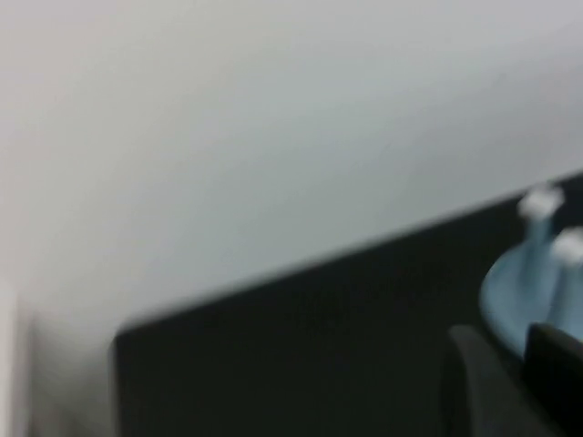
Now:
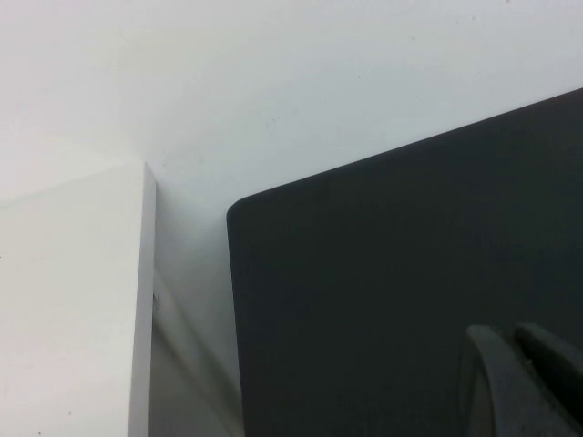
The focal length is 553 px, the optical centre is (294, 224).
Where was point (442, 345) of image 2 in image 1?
out of view
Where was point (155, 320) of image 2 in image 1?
out of view
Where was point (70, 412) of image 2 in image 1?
out of view
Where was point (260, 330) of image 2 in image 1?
out of view
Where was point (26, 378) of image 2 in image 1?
out of view
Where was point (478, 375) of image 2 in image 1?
on the gripper
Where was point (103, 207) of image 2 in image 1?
out of view
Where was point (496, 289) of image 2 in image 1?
out of view
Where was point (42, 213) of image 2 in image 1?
out of view
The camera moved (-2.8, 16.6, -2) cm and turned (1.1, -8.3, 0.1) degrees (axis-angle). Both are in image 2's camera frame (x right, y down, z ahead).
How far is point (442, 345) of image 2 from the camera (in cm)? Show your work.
Same point in image 1: out of view, so can't triangulate
Depth by eye ≈ 50.6 cm
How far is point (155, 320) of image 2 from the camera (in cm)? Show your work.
Same point in image 1: out of view, so can't triangulate
Depth by eye ≈ 80.0 cm
